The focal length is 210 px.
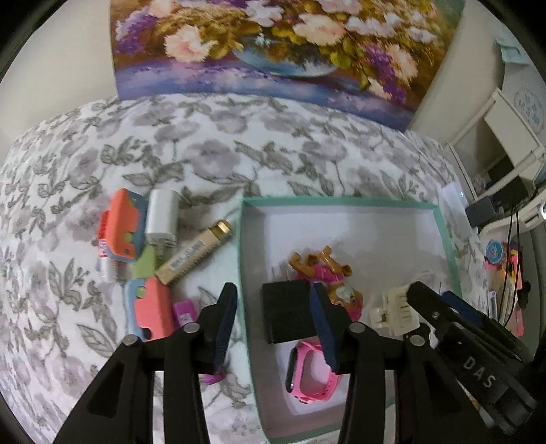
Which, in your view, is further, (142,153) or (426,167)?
(426,167)

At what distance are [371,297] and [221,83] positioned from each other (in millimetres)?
387

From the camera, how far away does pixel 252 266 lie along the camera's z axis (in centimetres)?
19.8

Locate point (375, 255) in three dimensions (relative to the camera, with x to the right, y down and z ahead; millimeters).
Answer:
(123, 25, 227)

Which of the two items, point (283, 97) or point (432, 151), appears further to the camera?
point (432, 151)

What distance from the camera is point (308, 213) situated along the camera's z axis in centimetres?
22.8

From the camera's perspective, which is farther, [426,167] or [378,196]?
[426,167]

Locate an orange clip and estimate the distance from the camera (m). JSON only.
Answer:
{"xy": [119, 225], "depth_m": 0.161}

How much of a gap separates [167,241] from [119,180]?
0.411 feet

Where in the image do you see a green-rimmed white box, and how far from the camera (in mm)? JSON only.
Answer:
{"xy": [444, 236], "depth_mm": 239}

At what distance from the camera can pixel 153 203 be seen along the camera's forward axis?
0.539 feet

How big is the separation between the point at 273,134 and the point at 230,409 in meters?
0.335

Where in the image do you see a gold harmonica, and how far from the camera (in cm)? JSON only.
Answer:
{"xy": [195, 253], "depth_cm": 17.7}

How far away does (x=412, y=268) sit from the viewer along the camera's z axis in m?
0.231

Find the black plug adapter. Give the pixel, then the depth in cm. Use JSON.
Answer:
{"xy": [287, 313], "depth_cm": 16.0}

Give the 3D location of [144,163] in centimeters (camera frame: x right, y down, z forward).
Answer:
(-16.4, -9.1, 22.1)

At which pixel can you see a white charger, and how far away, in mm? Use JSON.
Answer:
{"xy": [162, 219], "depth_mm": 162}

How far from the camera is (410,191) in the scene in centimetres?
28.7

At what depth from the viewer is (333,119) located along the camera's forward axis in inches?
12.41

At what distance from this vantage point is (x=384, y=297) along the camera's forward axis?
19.4cm

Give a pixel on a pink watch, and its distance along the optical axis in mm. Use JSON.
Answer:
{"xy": [312, 379], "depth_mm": 166}

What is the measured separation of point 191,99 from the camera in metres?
0.279

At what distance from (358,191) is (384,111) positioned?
0.222 metres
